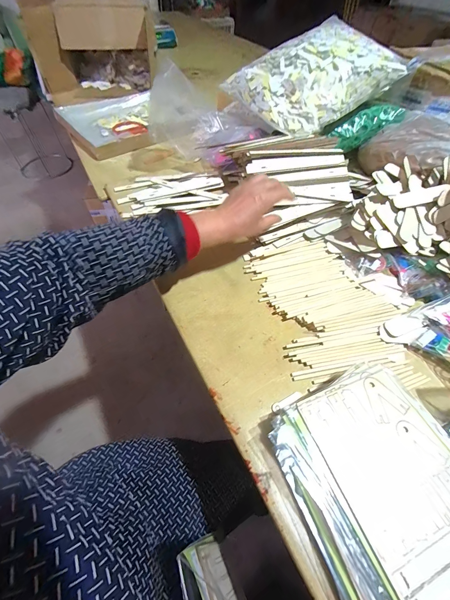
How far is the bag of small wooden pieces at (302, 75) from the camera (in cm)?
63.5
